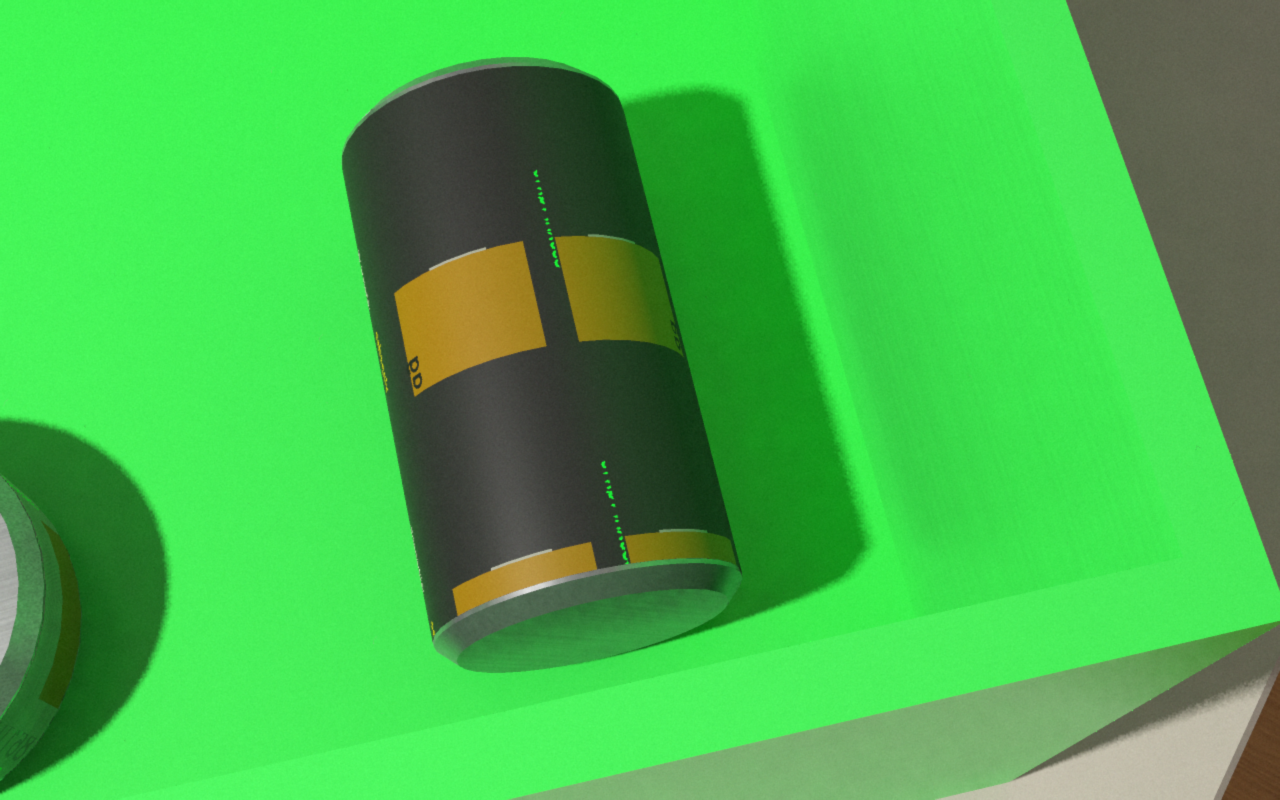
### Which is farther from the spot the photo was taken from, the spot at [231, 37] or the can at [534, 369]?
spot at [231, 37]

### From the spot at [231, 37], how far is the spot at [758, 78], in millimetres? Leave out the unit.
136

### What's the z-distance of the spot at [247, 294] from the camera, in millimetres? Leave out the unit.
417

### Could you check if the spot at [607, 532] is closer to the camera than 600 mm?
Yes

